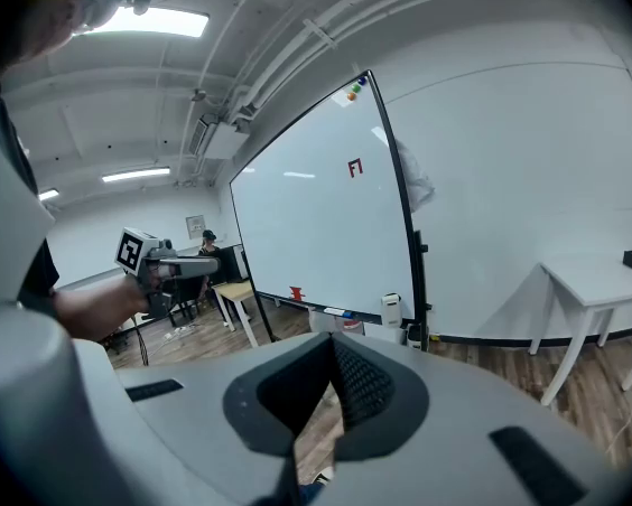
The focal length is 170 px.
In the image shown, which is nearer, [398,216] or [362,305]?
[398,216]

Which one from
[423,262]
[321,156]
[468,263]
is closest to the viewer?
[423,262]

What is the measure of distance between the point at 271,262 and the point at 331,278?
46.5cm

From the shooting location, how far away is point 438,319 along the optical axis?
1.18 meters

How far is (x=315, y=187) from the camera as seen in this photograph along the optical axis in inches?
26.80

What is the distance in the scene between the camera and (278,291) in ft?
3.56

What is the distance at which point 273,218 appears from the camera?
92.5cm

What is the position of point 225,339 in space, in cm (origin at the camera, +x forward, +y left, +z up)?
(216.0, 131.9, -125.0)

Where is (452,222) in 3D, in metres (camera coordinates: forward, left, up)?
(0.986, -0.970, 0.223)

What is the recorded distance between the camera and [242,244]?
1290mm

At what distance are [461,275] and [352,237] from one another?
1.05 meters

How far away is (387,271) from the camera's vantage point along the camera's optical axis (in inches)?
21.95

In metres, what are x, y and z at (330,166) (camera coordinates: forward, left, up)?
(0.607, -0.051, 0.335)

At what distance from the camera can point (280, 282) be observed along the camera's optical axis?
1037 millimetres

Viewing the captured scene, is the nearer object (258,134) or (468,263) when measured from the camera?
(468,263)

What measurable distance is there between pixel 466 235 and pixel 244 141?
3.43 metres

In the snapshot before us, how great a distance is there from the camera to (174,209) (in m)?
3.50

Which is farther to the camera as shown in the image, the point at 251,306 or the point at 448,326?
the point at 251,306

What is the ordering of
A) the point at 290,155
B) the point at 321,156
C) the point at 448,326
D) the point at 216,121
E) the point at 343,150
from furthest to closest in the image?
the point at 216,121, the point at 448,326, the point at 290,155, the point at 321,156, the point at 343,150

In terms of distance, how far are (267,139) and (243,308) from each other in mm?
2732

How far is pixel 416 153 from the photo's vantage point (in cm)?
103.4

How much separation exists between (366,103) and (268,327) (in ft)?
5.24

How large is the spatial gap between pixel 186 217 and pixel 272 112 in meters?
3.33
